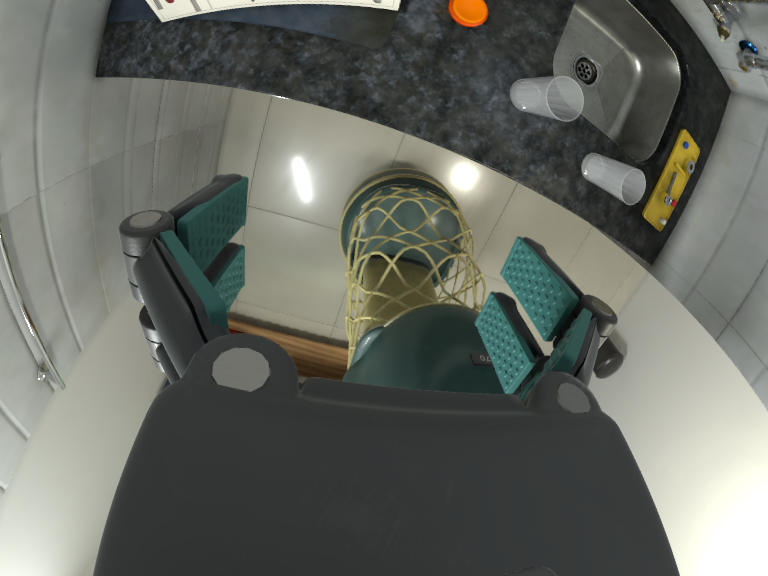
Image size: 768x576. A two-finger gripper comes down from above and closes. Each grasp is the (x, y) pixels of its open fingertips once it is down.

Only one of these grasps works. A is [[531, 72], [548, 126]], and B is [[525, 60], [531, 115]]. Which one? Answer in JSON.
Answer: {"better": "A", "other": "slips"}

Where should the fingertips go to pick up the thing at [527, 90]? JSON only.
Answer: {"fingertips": [[537, 69], [541, 124]]}

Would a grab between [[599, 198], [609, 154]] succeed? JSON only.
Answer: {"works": false, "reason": "slips"}

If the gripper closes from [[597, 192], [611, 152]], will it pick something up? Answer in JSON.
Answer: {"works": false, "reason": "misses"}

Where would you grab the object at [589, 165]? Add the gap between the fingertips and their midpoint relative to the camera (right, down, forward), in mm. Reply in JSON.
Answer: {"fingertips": [[607, 200], [619, 157]], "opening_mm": 84, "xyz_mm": [411, -195, 423]}

